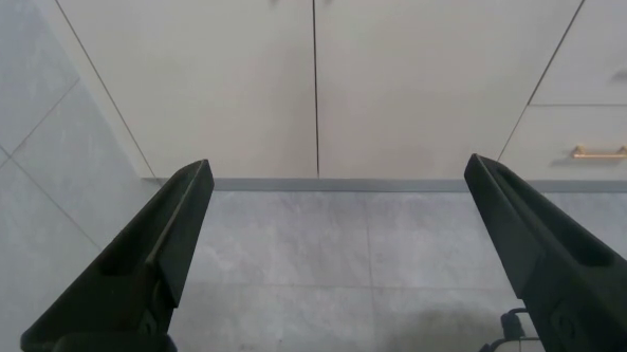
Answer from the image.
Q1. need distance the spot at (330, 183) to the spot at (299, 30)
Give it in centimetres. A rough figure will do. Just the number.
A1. 50

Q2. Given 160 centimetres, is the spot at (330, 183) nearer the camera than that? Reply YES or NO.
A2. YES

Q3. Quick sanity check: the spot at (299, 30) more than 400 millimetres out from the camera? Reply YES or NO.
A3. YES

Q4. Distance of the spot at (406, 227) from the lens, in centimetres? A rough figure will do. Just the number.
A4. 95

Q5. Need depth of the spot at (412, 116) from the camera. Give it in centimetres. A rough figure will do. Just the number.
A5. 74

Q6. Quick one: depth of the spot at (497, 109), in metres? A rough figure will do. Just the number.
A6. 0.72

